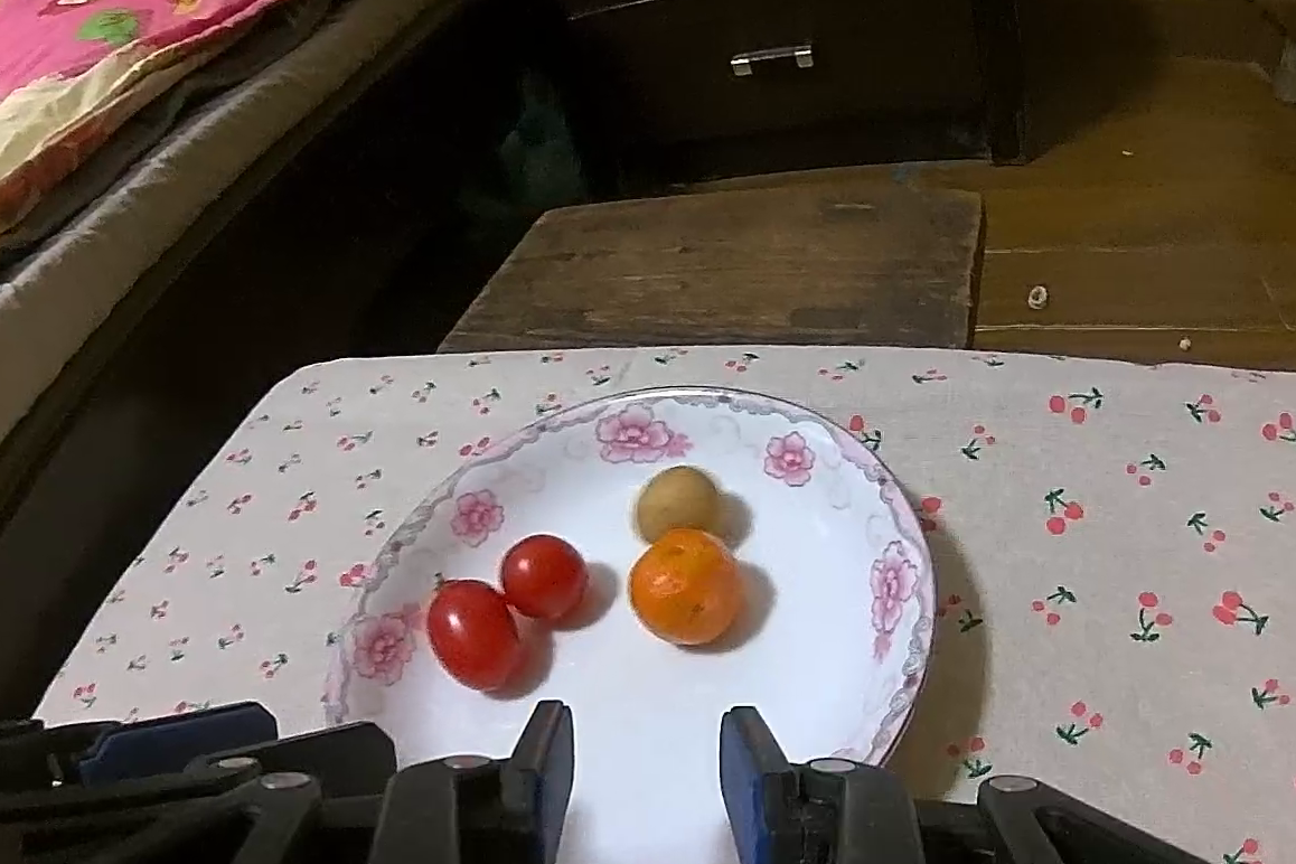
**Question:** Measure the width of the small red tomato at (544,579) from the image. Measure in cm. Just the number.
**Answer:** 3

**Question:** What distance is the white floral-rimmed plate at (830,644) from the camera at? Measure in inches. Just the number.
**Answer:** 9

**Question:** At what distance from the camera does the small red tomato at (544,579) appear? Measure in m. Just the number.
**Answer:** 0.27

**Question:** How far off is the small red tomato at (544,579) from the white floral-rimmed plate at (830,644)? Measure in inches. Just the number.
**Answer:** 4

